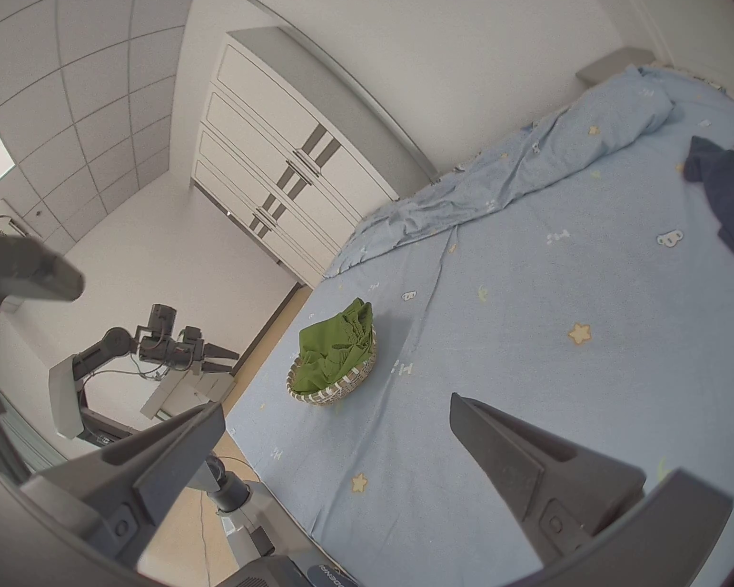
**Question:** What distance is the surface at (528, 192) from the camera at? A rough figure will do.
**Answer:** That's 0.6 m.

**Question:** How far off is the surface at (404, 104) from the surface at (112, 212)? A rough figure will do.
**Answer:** I'd say 4.0 m.

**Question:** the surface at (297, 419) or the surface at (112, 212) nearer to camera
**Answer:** The surface at (297, 419) is the nearer one.

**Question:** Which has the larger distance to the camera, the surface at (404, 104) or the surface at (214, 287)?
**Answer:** The surface at (214, 287) is deeper.

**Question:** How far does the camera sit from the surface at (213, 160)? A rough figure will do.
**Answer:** Close to 1.7 m.

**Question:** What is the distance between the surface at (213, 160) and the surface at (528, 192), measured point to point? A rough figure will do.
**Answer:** Roughly 2.3 m in a straight line.

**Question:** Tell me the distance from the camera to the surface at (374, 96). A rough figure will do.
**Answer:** Estimated at 1.4 m.

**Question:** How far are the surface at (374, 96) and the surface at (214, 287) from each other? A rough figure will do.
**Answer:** Estimated: 3.2 m.

